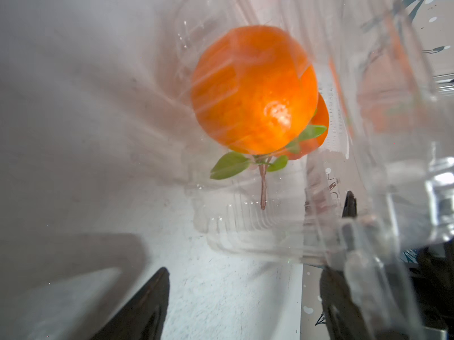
the large orange at pixel (x=255, y=92) above/below tool axis (wrist cam):
Up by 7.7 cm.
hand lateral shift for the large orange at pixel (x=255, y=92):
Right by 0.5 cm.
forward gripper travel left to the large orange at pixel (x=255, y=92):
2.7 cm.
